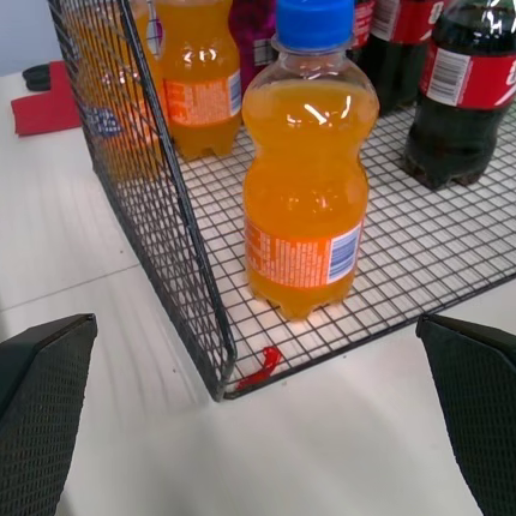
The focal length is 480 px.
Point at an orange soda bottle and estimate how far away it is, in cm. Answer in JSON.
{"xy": [198, 59], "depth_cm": 34.3}
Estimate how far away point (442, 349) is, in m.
0.095
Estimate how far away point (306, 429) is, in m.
0.227
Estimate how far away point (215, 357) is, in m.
0.216
